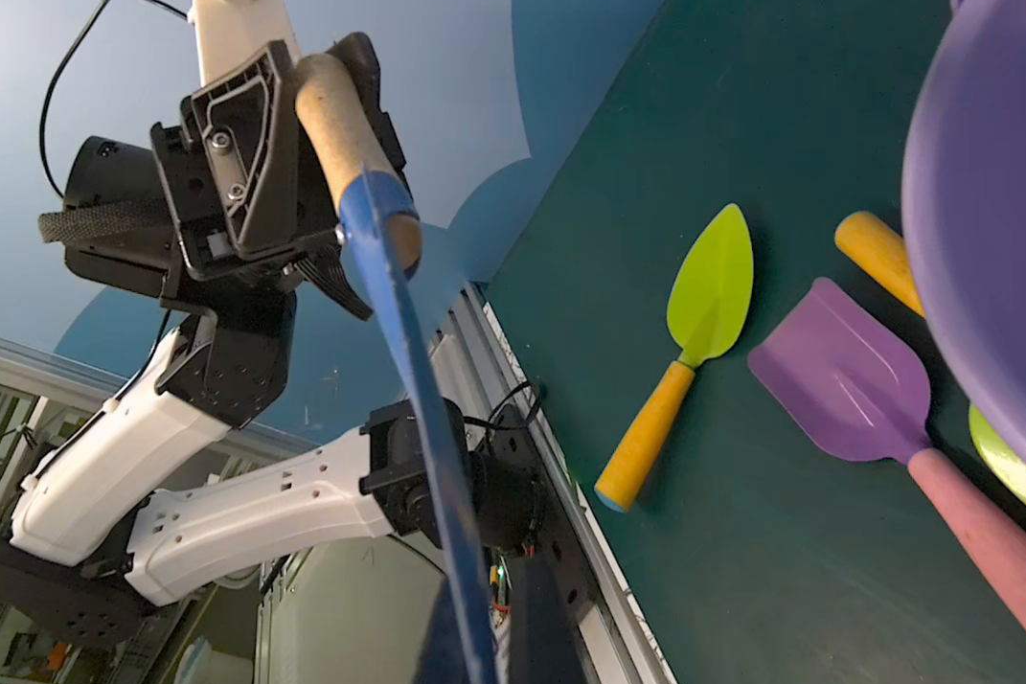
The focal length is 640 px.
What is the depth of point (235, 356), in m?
0.367
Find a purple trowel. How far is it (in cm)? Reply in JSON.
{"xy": [837, 369], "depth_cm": 35.9}
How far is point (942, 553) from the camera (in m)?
0.290
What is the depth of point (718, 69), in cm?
54.7
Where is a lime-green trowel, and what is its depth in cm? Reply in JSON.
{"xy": [710, 297], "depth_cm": 45.5}
